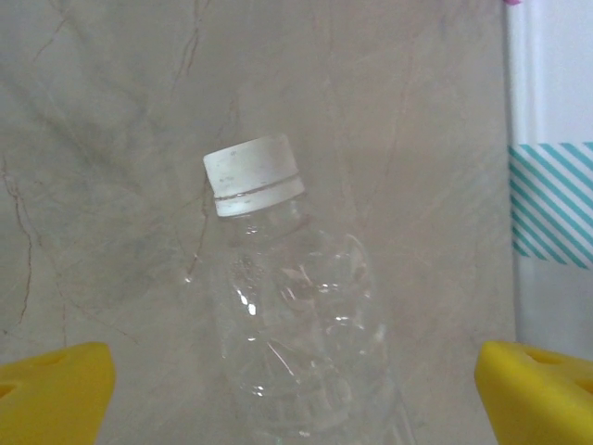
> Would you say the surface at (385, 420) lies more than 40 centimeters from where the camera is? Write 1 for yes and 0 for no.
0
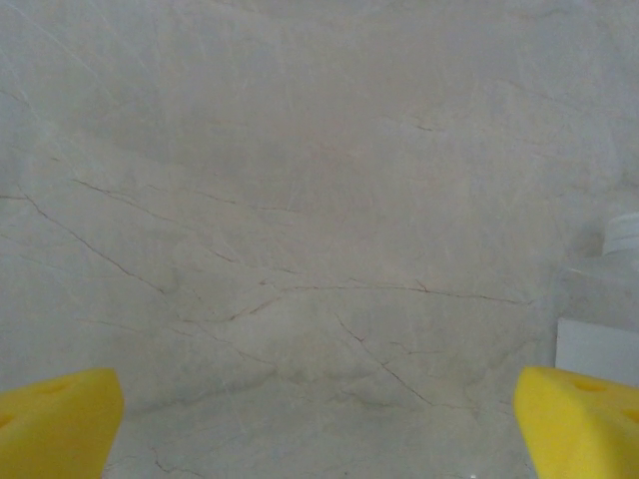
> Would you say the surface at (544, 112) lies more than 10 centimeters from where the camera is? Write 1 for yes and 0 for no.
1
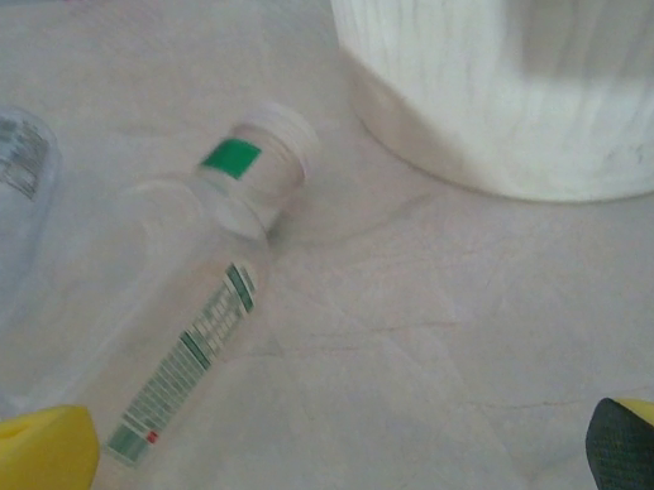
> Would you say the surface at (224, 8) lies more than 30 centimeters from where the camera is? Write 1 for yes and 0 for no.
1
